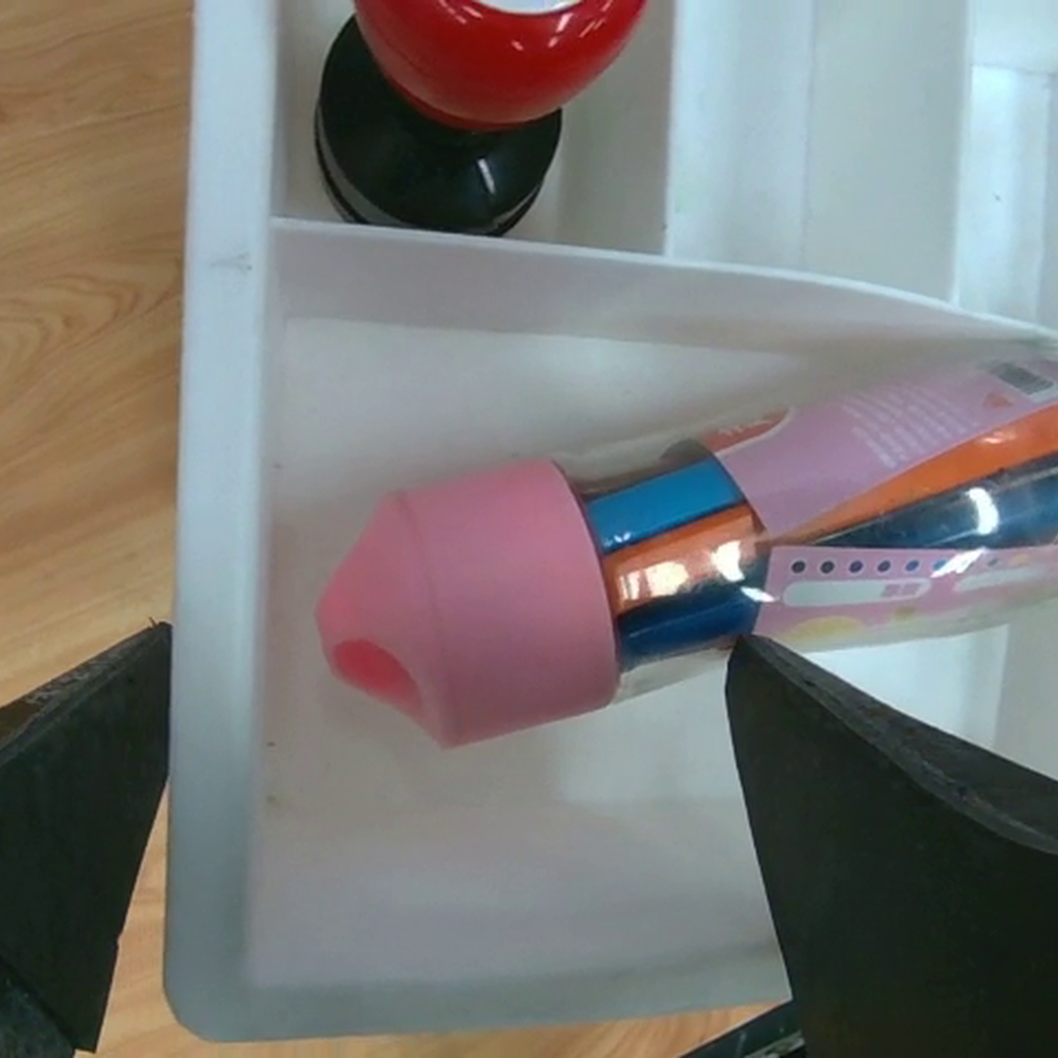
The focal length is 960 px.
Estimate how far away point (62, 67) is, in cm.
34.9
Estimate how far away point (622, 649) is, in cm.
14.1
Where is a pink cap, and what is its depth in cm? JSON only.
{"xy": [461, 611], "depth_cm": 13.4}
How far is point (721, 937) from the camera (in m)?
0.145
